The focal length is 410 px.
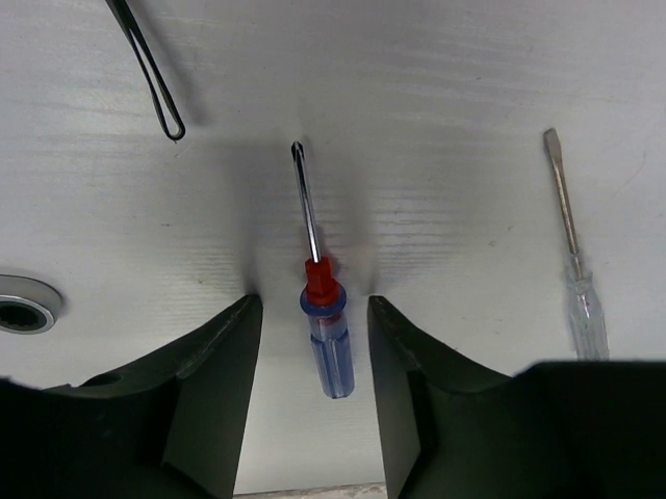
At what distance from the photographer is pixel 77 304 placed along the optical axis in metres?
0.138

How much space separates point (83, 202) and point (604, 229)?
0.165m

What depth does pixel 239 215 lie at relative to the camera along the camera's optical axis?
0.119 meters

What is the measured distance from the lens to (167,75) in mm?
89

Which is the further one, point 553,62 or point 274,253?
point 274,253

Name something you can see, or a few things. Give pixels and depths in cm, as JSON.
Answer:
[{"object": "blue-handled screwdriver", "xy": [317, 274], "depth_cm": 13.1}, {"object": "bench", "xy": [437, 73], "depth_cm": 9.5}]

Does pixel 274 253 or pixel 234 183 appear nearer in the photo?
pixel 234 183

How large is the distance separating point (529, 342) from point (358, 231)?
0.378 ft

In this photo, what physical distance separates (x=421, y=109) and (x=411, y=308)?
0.270 feet

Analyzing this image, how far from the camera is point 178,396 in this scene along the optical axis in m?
0.069

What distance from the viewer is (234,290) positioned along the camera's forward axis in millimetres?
141

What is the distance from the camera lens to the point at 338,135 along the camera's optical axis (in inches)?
4.10

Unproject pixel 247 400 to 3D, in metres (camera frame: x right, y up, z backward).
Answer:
(-0.025, -0.045, -0.125)

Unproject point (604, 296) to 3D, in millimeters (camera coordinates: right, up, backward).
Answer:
(116, -17, -170)

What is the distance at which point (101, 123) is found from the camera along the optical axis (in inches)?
3.72

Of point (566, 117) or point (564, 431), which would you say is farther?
point (566, 117)

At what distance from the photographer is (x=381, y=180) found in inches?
4.55

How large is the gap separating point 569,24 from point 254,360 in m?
0.126
